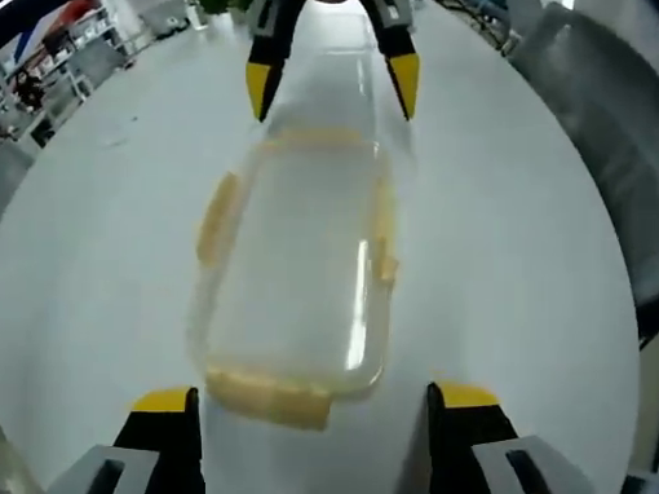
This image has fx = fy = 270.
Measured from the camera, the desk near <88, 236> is 19.7 cm away.
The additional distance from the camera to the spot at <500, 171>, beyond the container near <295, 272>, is 3.0 cm.
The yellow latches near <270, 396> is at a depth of 12.2 cm.
